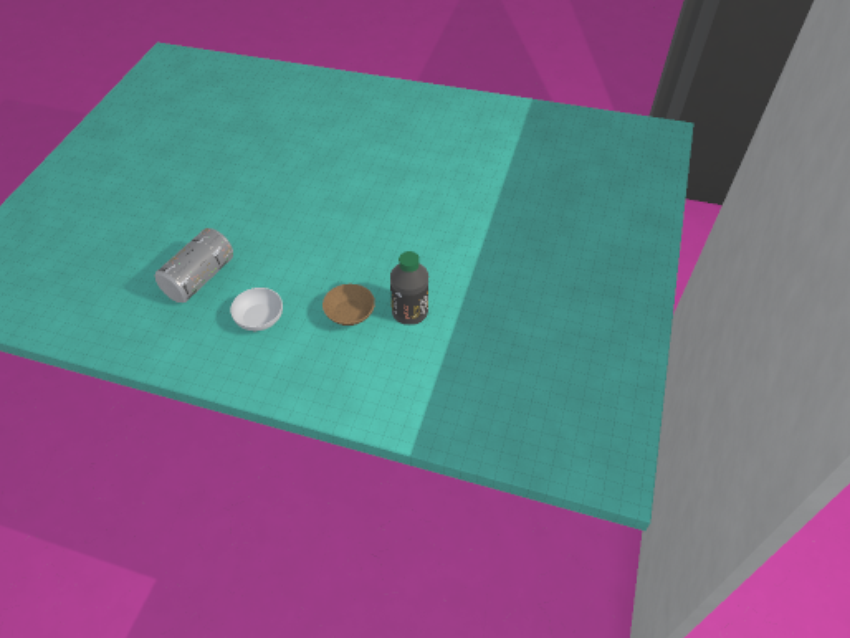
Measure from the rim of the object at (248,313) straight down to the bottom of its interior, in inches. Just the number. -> 0.9
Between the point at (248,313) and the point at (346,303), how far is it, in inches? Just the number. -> 6.2
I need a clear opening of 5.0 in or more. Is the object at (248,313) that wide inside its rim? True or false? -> false
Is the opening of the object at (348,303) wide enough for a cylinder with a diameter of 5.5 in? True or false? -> false
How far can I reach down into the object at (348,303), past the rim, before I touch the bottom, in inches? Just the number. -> 0.8
